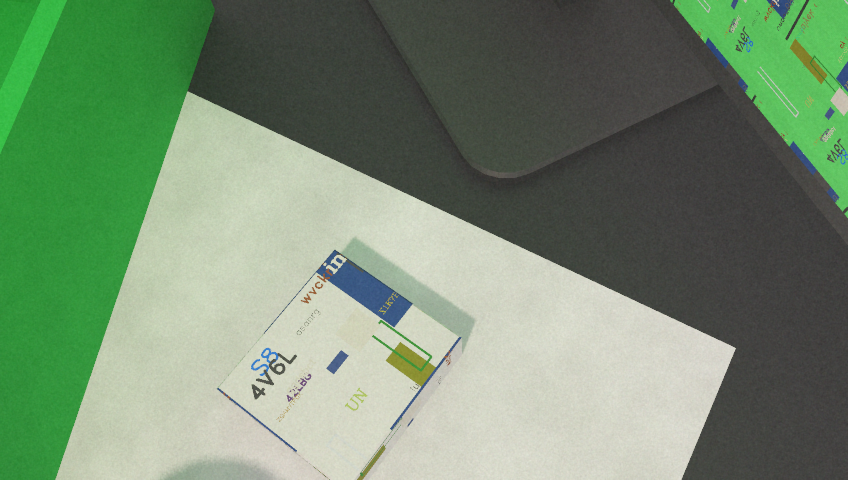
Operator: Range to the surface at (x=346, y=352)?
Robot: Around 36.0 cm
Operator: Range to the box at (x=343, y=370)?
Robot: Around 35.6 cm
Operator: Range to the surface at (x=98, y=233)?
Robot: Around 38.1 cm
Operator: Range to the surface at (x=493, y=44)?
Robot: Around 44.8 cm
Operator: Range to the surface at (x=163, y=156)?
Robot: Around 43.8 cm
Operator: Range to the surface at (x=589, y=447)?
Robot: Around 36.5 cm
Operator: Quick one: depth of the surface at (x=409, y=28)?
Robot: Around 45.5 cm
